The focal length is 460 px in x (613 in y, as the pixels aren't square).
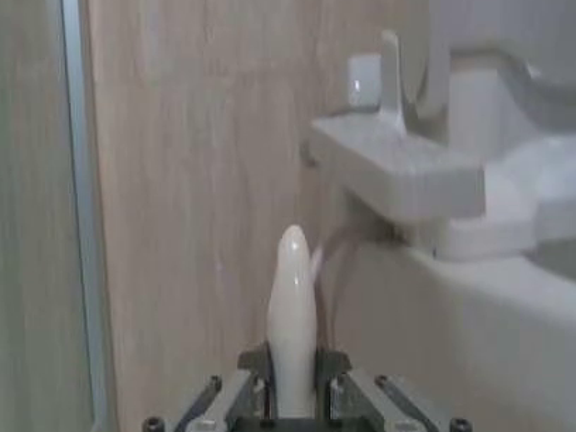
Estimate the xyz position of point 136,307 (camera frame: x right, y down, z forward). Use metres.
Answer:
(-0.269, 0.121, 0.806)

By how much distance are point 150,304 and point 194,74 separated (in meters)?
0.316

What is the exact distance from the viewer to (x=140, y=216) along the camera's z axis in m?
0.801

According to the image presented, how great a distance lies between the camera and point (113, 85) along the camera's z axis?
2.562ft

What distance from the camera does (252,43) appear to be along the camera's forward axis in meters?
0.815

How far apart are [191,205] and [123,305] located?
179mm

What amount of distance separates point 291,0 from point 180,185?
0.316m

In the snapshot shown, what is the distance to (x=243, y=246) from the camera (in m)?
0.833

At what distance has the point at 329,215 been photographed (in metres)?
0.844

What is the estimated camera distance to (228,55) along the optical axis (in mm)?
812

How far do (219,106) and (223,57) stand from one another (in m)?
0.065

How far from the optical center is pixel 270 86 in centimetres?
82.3

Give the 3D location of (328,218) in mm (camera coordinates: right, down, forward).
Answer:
(72, 3, 845)

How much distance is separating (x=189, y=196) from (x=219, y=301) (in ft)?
0.496

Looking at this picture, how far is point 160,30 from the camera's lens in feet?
2.615

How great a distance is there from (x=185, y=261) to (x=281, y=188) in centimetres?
19.9

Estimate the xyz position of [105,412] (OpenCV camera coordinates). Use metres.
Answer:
(-0.305, 0.246, 0.754)

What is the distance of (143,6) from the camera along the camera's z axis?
790mm
